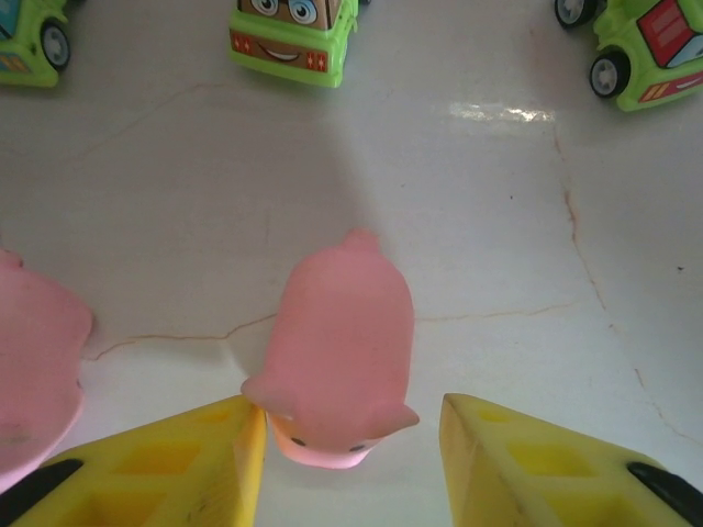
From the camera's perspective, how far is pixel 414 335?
107 millimetres

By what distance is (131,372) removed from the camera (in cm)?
10.4

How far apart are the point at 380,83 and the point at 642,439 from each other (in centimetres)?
11.2

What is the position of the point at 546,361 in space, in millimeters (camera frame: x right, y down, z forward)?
(49, 24, 106)

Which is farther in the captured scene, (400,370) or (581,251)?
(581,251)

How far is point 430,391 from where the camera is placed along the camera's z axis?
105mm

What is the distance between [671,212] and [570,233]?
28 mm

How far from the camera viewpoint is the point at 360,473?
0.102 meters

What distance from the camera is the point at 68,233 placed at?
109mm

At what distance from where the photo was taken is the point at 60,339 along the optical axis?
0.091 meters

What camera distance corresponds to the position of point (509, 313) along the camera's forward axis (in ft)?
0.355

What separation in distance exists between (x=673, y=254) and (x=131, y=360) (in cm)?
14.0

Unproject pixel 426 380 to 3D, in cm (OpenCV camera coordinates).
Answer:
(1.9, 2.9, 10.5)

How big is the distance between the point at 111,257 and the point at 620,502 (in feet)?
0.374

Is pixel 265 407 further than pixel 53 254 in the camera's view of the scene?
No

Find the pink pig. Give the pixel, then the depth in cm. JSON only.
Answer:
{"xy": [341, 329], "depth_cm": 8.8}

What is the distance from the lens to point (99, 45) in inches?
4.64
